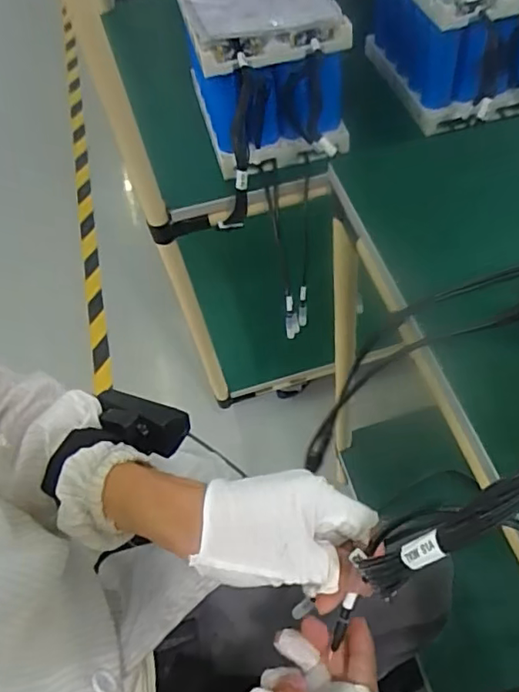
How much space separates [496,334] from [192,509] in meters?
0.253

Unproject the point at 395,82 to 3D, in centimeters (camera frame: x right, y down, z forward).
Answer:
(20.7, -39.8, 85.0)

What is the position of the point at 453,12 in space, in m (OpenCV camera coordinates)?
(0.228, -0.389, 0.653)

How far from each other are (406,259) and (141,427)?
488 mm

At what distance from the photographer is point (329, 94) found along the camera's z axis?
798 millimetres

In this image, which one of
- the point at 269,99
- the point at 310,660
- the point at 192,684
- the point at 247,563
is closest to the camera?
the point at 247,563

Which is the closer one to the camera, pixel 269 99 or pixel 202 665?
pixel 202 665

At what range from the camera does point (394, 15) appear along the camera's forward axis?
80.3 cm

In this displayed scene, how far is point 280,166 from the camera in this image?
2.542 ft

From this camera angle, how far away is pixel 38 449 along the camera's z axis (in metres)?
0.384

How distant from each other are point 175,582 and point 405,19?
2.519ft

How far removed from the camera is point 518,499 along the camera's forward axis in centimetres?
21.6

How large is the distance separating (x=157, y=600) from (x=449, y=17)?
0.703 meters

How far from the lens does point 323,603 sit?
0.337 m

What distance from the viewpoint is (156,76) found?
122.7 cm

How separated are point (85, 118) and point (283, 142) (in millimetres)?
1674

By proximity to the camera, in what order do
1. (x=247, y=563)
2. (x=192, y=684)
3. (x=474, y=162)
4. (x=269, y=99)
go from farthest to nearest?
(x=269, y=99) → (x=474, y=162) → (x=192, y=684) → (x=247, y=563)

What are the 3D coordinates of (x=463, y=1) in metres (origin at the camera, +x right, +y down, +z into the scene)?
(0.234, -0.394, 0.640)

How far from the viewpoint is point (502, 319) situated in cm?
40.9

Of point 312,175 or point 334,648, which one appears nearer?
point 334,648

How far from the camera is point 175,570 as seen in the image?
1.636ft

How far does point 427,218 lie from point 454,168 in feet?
0.283

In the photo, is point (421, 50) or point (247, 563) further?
point (421, 50)
